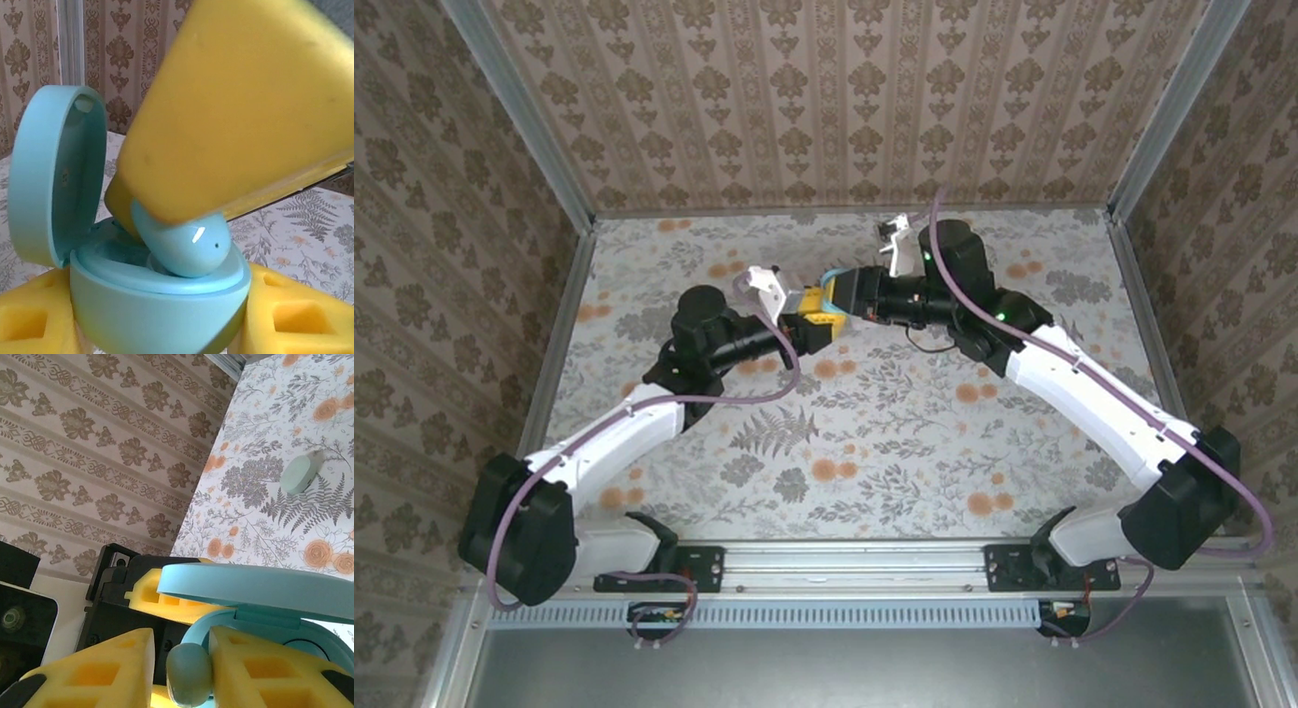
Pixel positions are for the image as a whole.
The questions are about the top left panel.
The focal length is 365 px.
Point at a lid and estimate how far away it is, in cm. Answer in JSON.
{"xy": [51, 175], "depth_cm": 6.1}
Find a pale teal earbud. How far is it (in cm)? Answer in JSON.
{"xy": [181, 246], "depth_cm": 6.2}
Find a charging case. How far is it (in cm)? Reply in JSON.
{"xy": [158, 306], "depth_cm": 6.1}
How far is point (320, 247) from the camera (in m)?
0.518
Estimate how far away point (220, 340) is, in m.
0.067
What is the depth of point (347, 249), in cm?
51.7
